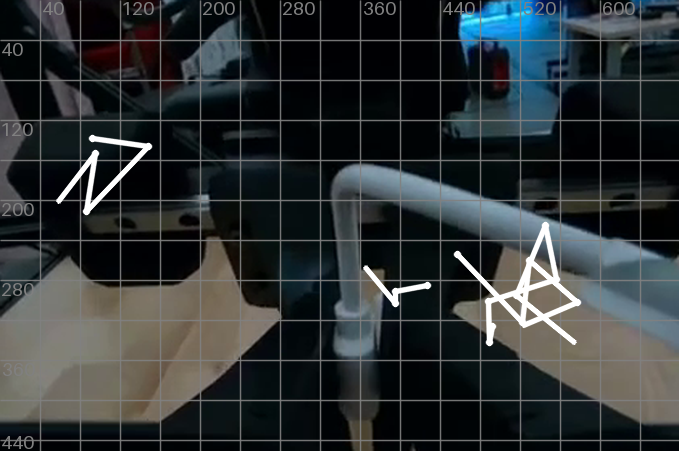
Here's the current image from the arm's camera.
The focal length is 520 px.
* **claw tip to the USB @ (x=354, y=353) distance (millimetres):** 17
